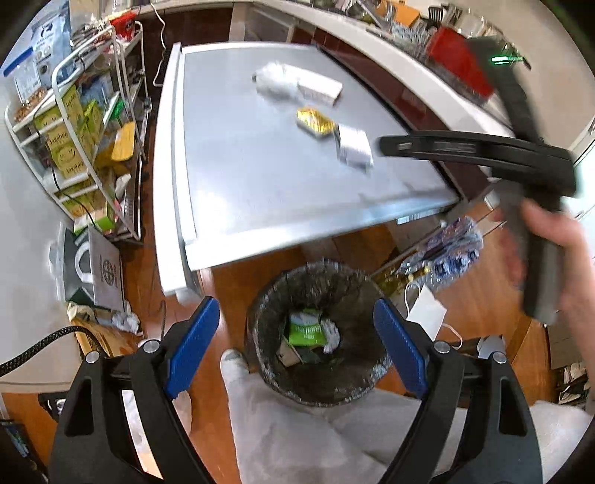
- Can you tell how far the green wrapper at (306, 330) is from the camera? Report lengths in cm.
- approximately 52.5 centimetres
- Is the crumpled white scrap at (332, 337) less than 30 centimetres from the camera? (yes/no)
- no
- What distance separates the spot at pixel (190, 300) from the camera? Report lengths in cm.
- approximately 17.1 centimetres
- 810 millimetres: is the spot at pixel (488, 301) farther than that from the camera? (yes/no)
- yes
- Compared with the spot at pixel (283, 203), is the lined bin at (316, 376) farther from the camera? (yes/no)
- yes
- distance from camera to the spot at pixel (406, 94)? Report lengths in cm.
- approximately 28.6 centimetres
